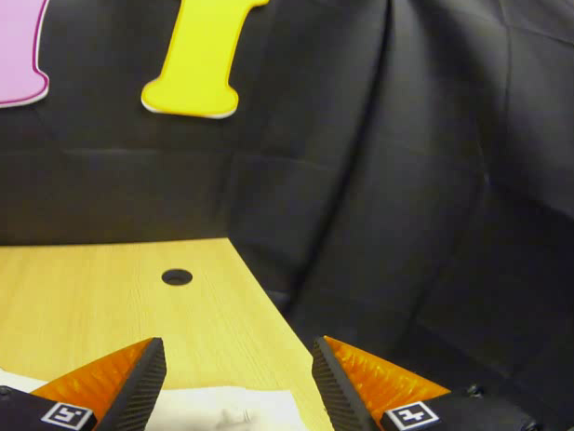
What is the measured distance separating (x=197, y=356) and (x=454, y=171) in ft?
1.824

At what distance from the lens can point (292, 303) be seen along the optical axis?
74.4 cm

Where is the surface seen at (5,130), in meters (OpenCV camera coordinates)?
(-0.440, -0.160, 0.295)

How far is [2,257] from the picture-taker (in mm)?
367

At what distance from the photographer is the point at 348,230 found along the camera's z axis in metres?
0.642

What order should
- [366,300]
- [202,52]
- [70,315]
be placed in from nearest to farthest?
[70,315] → [202,52] → [366,300]

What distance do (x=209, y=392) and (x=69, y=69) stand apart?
0.539 m

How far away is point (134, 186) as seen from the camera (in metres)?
0.485

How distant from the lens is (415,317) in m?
0.576

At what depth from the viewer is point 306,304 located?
2.335 ft

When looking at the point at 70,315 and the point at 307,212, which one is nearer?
the point at 70,315

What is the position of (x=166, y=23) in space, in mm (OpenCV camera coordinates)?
(-174, -353, 356)

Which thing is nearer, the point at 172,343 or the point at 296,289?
the point at 172,343

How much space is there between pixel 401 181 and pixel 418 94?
211mm

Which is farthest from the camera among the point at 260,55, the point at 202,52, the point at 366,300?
the point at 366,300

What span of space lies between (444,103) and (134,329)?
0.690 metres

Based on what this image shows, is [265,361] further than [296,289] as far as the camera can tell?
No

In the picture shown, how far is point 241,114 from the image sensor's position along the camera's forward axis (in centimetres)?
51.1

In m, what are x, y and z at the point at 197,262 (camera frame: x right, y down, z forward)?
(-0.161, 0.097, 0.520)

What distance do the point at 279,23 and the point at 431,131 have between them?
370mm

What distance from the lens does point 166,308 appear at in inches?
14.99

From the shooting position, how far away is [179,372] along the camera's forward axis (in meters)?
0.275

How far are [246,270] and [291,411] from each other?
0.309 meters
